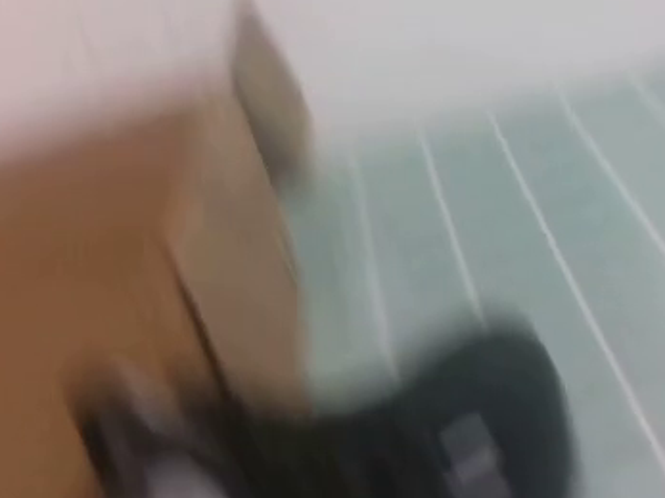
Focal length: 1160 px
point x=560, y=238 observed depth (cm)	58.4
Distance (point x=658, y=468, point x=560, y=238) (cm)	18.6
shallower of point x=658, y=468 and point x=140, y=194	point x=658, y=468
